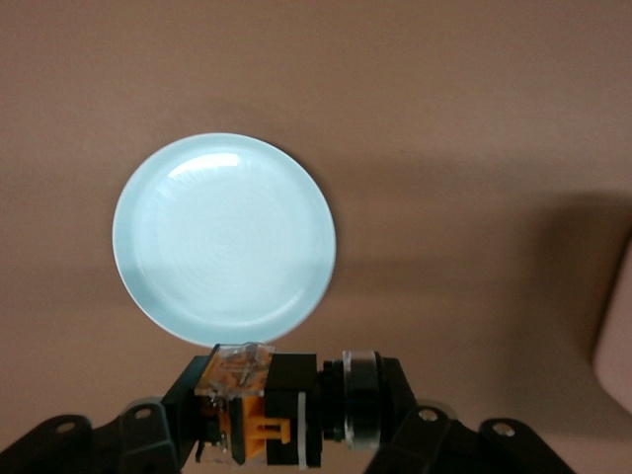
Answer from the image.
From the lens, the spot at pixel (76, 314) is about 35 cm away.
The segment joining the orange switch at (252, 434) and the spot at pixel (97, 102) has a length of 30 cm.
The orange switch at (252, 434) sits 12 cm from the camera.
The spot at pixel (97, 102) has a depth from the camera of 31 cm.
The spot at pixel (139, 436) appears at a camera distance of 10 cm.
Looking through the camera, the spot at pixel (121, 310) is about 35 cm away.
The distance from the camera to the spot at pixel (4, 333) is 35 cm.
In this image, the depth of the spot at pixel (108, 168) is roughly 32 cm.
